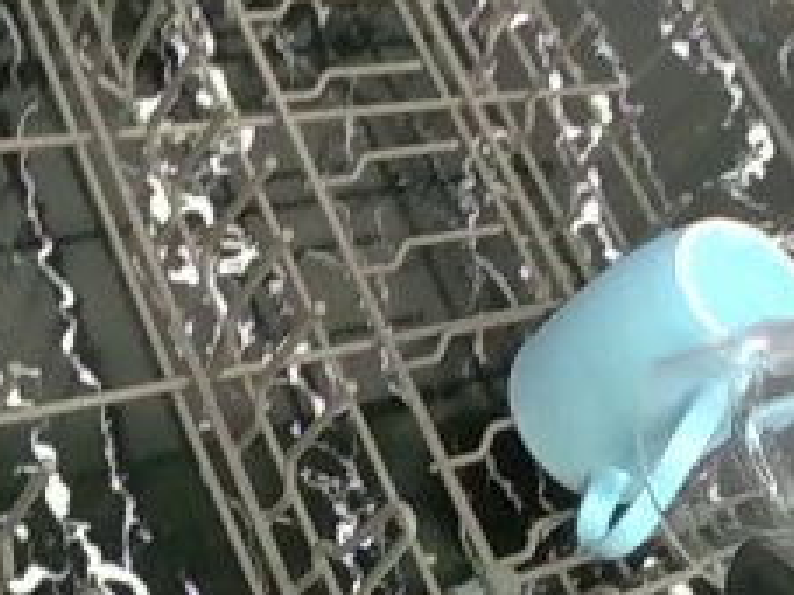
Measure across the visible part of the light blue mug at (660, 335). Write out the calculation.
Physical size ≈ 11.9 cm
Edges: (560, 480), (737, 224)
Apparent size = sqrt((737 - 560)^2 + (480 - 224)^2) = 311 px
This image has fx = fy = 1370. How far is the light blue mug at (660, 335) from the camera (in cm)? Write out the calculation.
Distance from the camera = focal length * physical size / apparent size = 1370 * 11.9 / 311 = 52.4 cm
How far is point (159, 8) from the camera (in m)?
0.59
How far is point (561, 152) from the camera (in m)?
0.69
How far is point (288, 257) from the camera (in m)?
0.57
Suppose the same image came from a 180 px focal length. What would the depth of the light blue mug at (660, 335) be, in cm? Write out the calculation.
Distance from the camera = focal length * physical size / apparent size = 180 * 11.9 / 311 = 6.9 cm
